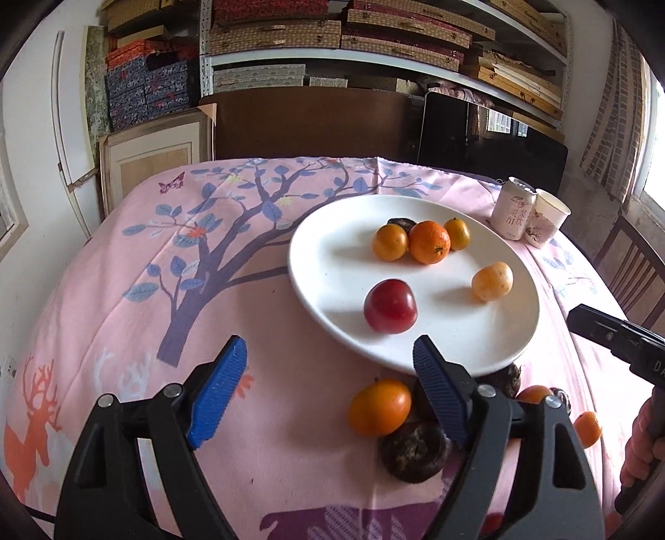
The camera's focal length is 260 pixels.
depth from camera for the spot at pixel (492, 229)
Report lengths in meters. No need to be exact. 0.35 meters
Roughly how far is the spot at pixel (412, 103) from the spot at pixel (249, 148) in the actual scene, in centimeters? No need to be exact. 71 centimeters
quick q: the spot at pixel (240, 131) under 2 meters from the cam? Yep
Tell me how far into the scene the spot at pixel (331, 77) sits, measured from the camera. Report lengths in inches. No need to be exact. 34 inches
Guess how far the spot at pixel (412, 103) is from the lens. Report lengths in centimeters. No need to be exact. 86 centimeters
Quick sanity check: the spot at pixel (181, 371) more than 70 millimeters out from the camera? Yep
